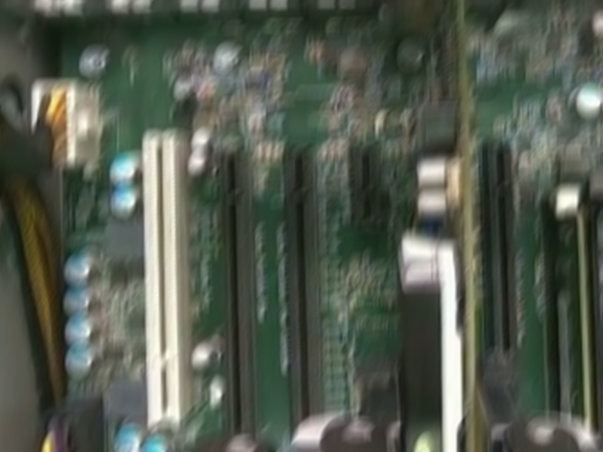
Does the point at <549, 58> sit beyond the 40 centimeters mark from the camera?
no

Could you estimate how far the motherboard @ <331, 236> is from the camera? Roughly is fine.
23 centimeters

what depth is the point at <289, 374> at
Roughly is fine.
23 centimeters

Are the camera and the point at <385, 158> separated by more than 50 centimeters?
no

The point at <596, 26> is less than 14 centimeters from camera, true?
no

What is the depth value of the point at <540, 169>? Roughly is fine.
22 centimeters

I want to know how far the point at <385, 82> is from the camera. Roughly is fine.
22 centimeters

